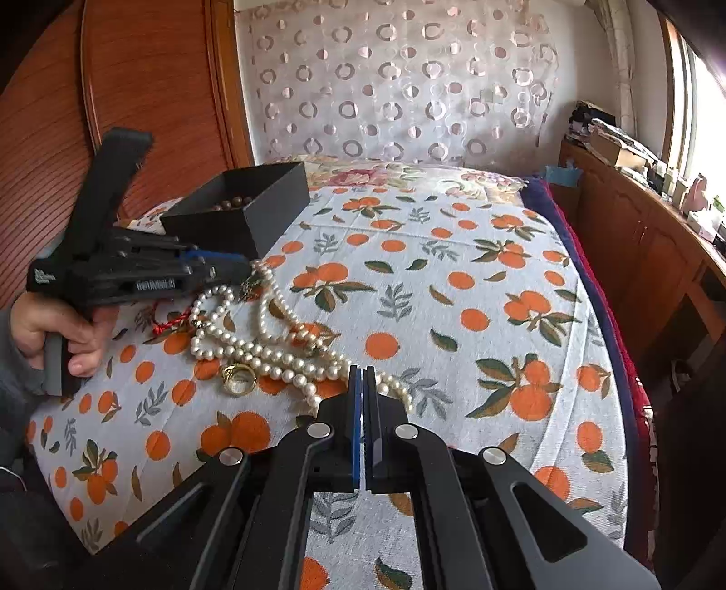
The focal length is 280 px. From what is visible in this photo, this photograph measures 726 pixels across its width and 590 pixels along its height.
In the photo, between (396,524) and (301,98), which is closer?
(396,524)

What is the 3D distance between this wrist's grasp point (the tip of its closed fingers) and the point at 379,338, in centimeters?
5.1

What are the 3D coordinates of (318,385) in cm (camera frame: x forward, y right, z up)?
(15.5, -2.4, -4.5)

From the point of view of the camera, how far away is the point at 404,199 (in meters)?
0.32

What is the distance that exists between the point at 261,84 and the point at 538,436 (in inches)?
99.39

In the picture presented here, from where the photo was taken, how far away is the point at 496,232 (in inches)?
10.25

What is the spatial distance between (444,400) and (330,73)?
2216 millimetres

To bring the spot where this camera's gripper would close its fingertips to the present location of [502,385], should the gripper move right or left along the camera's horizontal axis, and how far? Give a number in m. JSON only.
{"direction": "right", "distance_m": 0.081}

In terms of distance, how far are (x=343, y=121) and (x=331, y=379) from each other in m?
2.15

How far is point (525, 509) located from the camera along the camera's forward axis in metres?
0.05

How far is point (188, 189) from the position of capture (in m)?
1.00

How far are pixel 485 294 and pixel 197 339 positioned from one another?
217 mm

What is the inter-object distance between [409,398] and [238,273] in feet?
0.53

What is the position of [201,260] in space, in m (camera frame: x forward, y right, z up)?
(0.177, -0.115, 0.033)

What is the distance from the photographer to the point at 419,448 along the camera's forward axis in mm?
69

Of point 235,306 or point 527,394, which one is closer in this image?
point 527,394

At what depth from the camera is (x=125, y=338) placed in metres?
0.19

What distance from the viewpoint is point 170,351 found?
17.7cm

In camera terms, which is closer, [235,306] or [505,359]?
[505,359]

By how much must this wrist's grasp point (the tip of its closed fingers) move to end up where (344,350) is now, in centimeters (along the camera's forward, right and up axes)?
(4.2, -1.2, 0.9)

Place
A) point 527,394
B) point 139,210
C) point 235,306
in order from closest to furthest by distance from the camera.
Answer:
point 527,394 < point 235,306 < point 139,210

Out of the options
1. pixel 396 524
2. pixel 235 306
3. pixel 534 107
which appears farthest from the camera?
pixel 534 107

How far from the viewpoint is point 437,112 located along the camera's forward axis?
5.122 feet

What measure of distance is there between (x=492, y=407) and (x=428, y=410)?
0.04 metres

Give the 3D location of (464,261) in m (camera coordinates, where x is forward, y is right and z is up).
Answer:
(0.227, 0.088, 0.038)

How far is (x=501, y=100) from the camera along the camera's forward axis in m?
1.34

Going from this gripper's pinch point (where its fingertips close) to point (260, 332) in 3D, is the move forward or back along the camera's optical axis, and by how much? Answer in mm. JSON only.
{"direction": "forward", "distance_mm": 56}
